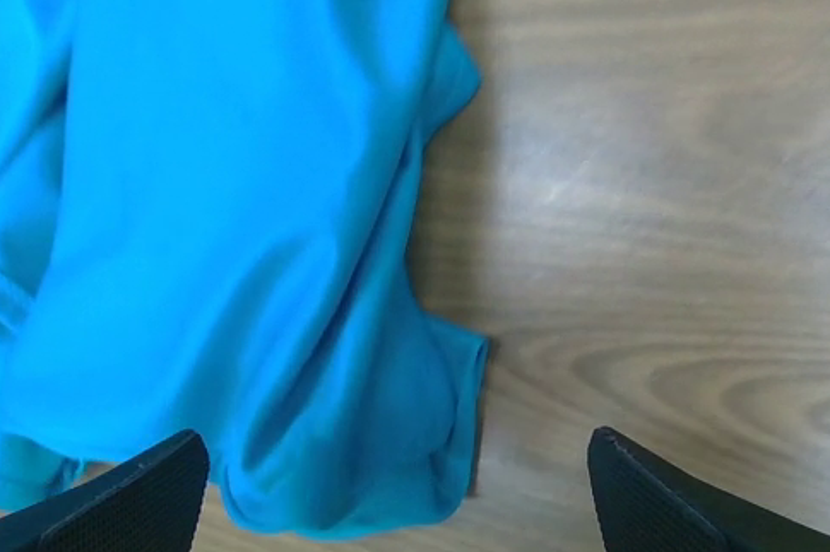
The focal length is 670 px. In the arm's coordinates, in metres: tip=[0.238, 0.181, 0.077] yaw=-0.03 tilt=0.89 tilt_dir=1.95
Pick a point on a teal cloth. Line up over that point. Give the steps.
Teal cloth: pixel (148, 151)
Going straight down, the gripper lands at: (494, 403)
Error right in the picture ≈ -0.091 m
Error up in the picture ≈ 0.076 m
Picture right, in the arm's axes = (cos(yaw), sin(yaw)) = (cos(-0.03), sin(-0.03)) = (1.000, -0.030)
Picture up, in the arm's axes = (-sin(yaw), cos(yaw)) = (0.030, 1.000)
Move = error right × picture right + error up × picture up = -0.091 × (1.000, -0.030) + 0.076 × (0.030, 1.000) = (-0.089, 0.079) m
New position = tip + move = (0.238, 0.181) + (-0.089, 0.079) = (0.149, 0.260) m
Length of the move = √((-0.089)² + 0.079²) = 0.119 m
Lined up before the move (within 0.02 m)? 0.119 ≥ 0.02, so no
